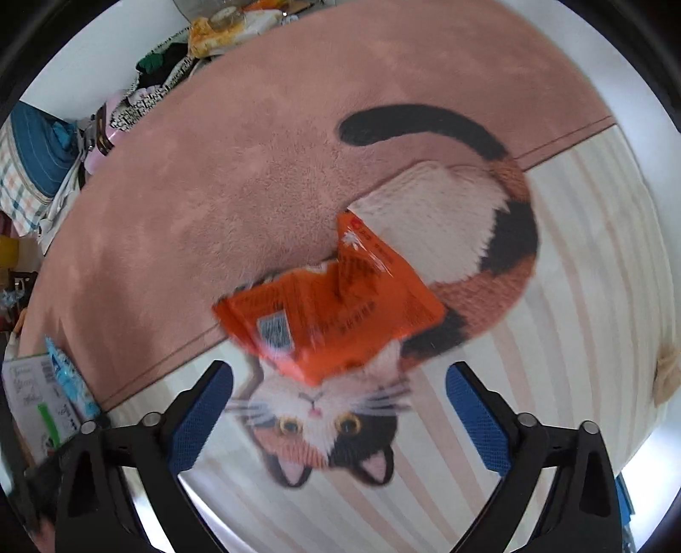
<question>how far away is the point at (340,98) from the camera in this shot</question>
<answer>The range from the camera to the point at (340,98) is 14.6 centimeters.</answer>
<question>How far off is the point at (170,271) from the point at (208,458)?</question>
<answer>The direct distance between the point at (208,458) and the point at (170,271) works out to 15.3 centimeters.</answer>
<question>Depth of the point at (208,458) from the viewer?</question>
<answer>From where the picture was taken, the point at (208,458) is about 16.3 centimeters away.</answer>
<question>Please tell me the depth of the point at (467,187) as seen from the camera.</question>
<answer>The range from the camera to the point at (467,187) is 13.9 centimeters.</answer>
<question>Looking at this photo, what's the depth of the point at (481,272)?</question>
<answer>The range from the camera to the point at (481,272) is 14.0 centimeters.</answer>
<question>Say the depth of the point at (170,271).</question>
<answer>The estimated depth of the point at (170,271) from the camera is 16.1 centimeters.</answer>
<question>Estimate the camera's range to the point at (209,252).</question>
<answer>The scene depth at the point at (209,252) is 15.7 centimeters.</answer>
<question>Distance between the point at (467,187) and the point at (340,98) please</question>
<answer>In the real scene, the point at (467,187) and the point at (340,98) are separated by 10.4 centimeters, point to point.</answer>
